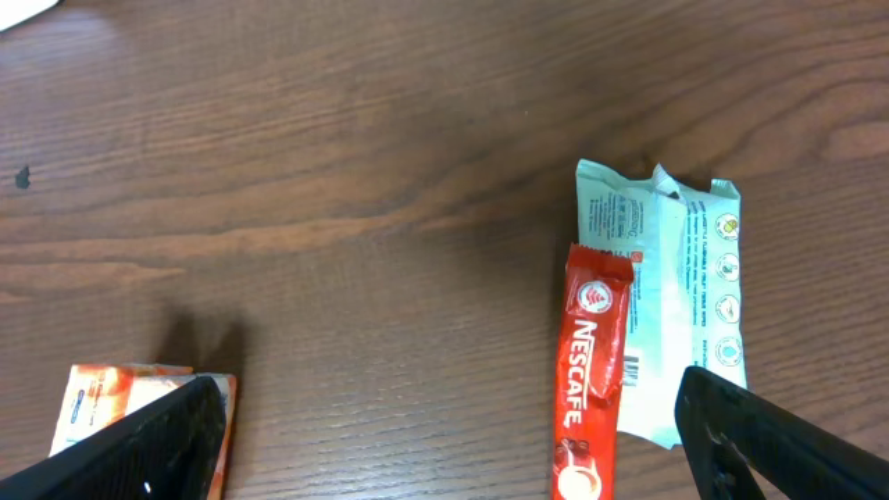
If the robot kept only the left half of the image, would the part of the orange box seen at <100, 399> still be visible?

yes

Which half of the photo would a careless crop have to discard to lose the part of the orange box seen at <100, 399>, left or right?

left

